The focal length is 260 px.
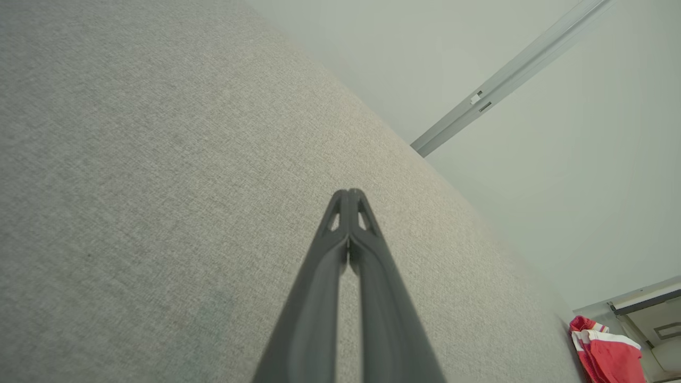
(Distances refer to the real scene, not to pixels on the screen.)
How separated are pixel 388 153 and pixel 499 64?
0.486m

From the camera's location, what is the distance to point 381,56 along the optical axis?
68.0cm

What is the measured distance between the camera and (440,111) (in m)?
0.729

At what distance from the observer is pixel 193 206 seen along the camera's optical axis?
160mm

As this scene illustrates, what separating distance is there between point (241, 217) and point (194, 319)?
0.065m

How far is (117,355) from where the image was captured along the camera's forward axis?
0.362 feet

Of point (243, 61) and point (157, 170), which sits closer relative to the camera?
point (157, 170)

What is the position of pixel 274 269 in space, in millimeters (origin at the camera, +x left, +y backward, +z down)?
(45, -170, 58)

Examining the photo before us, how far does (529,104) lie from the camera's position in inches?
26.59

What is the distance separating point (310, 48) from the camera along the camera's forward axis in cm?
70.7

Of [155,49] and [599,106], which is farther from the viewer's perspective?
[599,106]

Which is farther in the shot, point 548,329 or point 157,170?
point 548,329

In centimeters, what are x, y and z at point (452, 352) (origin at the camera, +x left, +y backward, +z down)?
(-9.9, -22.8, 15.4)

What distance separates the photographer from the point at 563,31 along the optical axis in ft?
1.844

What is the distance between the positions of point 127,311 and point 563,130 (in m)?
0.927

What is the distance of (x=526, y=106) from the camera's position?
0.680m

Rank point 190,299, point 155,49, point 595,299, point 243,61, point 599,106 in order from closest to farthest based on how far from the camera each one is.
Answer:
point 190,299
point 155,49
point 243,61
point 599,106
point 595,299

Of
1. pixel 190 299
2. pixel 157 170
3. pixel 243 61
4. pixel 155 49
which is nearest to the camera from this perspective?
pixel 190 299

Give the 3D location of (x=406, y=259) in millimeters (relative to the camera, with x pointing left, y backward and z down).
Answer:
(-64, -255, 76)

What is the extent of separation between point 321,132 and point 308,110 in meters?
0.032

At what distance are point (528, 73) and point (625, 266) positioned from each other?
82.0cm

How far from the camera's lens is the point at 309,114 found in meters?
0.293

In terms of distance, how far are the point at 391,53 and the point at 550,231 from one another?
79.7 cm
